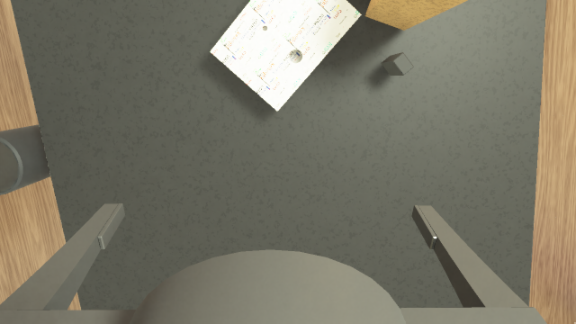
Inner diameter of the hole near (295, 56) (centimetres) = 1.7
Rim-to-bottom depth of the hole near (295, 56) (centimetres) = 2.1
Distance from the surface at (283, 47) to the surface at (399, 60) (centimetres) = 13.6
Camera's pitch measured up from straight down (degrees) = 13
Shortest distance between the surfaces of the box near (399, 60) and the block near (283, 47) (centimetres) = 6.1
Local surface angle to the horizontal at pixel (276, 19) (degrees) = 0
